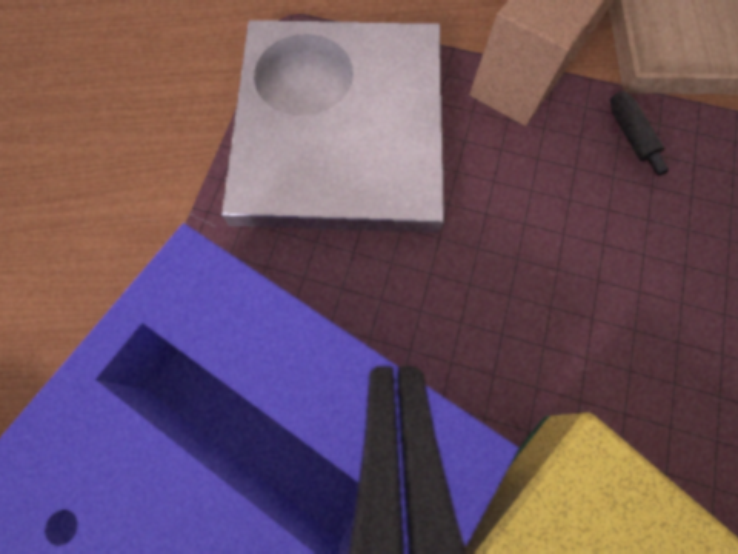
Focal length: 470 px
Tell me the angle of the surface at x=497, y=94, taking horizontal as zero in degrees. ~90°
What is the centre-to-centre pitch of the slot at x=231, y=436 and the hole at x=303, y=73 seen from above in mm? ~173 mm
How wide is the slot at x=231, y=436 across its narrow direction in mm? ~23 mm
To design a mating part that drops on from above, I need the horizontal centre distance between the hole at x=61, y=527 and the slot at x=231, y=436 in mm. ~56 mm
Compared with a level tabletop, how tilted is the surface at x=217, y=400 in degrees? ~0°
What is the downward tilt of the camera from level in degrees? ~72°
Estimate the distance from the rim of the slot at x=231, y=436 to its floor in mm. ~42 mm
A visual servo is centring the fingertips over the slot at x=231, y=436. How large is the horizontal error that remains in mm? ~51 mm
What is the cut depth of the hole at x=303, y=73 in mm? ~11 mm
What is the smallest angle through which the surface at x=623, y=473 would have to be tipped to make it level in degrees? ~0°
